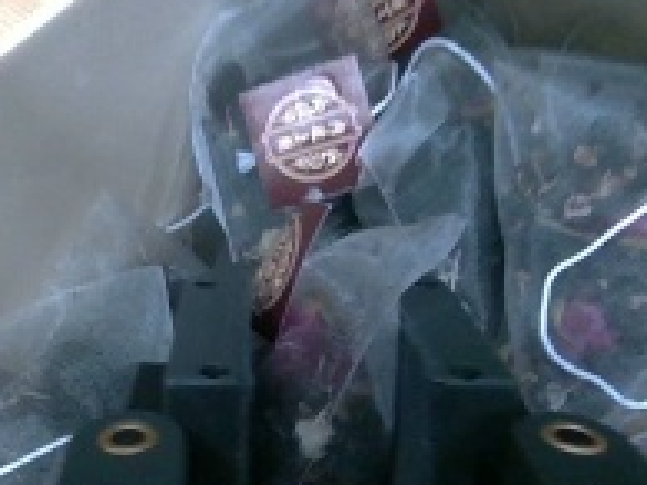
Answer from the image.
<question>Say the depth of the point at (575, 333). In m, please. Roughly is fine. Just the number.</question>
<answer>0.10</answer>
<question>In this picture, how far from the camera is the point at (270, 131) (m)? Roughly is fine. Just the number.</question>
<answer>0.12</answer>
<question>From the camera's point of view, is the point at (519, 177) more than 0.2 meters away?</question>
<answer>no</answer>
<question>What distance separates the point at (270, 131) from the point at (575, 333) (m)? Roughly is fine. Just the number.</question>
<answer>0.06</answer>
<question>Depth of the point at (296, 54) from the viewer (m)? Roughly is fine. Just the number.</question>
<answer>0.12</answer>
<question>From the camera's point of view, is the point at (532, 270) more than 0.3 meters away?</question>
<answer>no</answer>
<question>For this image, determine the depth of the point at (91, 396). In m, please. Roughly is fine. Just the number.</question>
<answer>0.09</answer>
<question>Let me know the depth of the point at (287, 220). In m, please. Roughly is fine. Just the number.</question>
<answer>0.12</answer>
